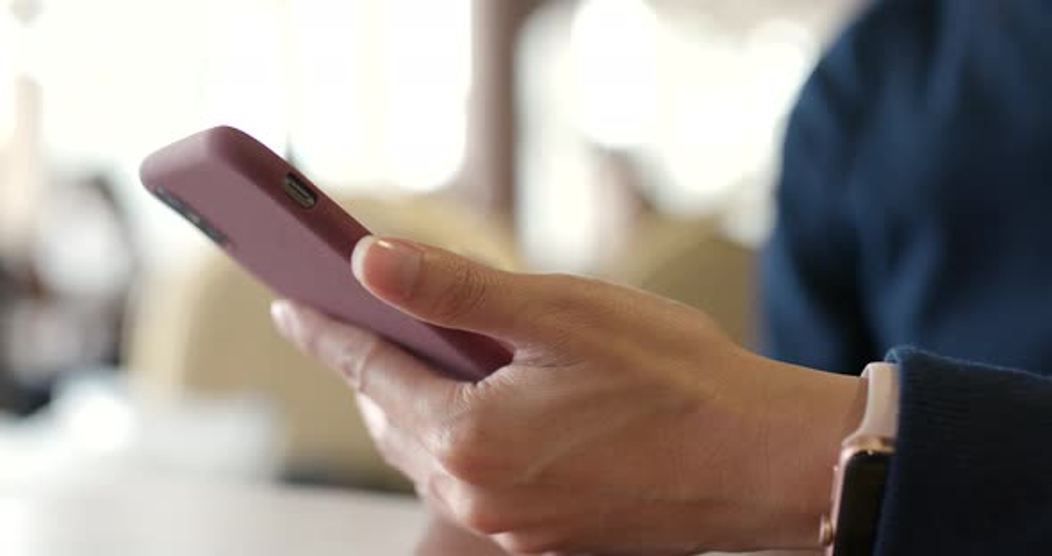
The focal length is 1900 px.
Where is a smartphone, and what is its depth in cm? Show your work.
Position in the image: (296, 241)
Opposite edges: (164, 148), (482, 376)
Size in pixels = √((482 - 164)² + (376 - 148)²) = 391 px
Real size ≈ 12.5 cm
Depth = focal length × real size / size in pixels = 1900 × 12.5 / 391 = 60.7 cm
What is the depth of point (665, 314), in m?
0.596
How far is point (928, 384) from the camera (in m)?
0.597
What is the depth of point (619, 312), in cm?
58.6
